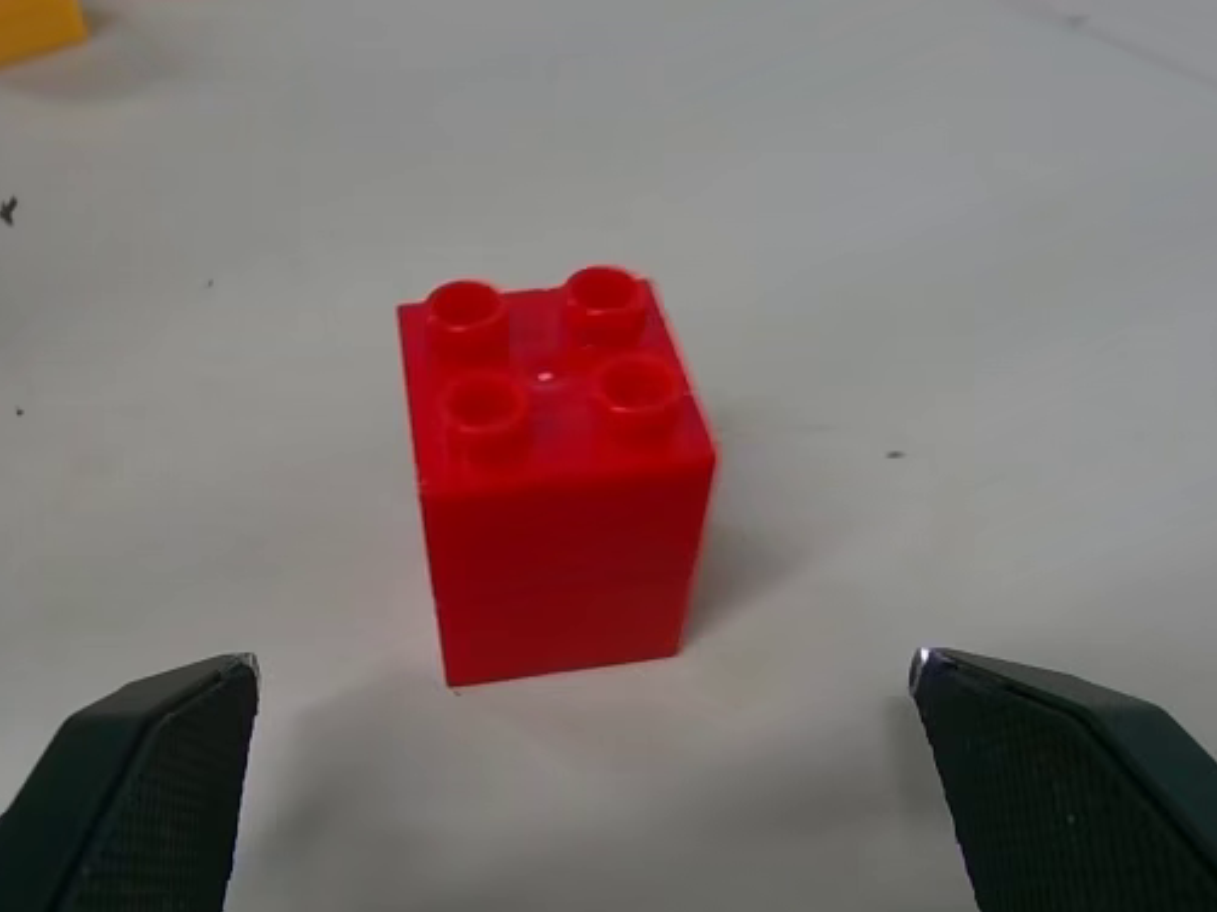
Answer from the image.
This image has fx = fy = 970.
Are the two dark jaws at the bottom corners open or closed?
Open
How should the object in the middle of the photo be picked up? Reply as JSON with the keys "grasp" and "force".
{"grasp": "pinch two opposite flat sides", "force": "moderate"}
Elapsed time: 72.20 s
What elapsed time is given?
72.20 s
What is the real-world size of the red cube at column 558, row 471 at its longest in cm?
4.6
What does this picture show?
A red toy brick with four round studs stands on a pale, slightly marked surface, with two dark gripper fingers in the lower corners and part of a yellow-orange object at the top left.
